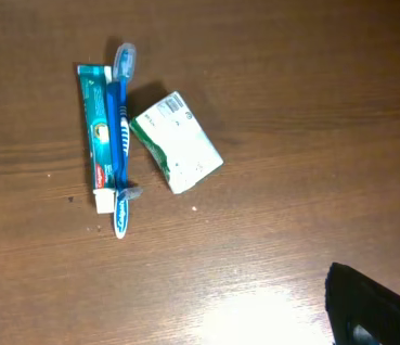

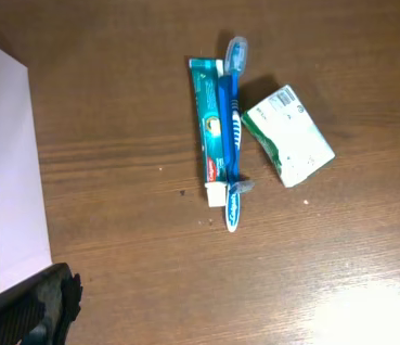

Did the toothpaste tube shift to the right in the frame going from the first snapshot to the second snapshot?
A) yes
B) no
A)
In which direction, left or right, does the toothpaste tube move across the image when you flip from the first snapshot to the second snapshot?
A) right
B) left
A)
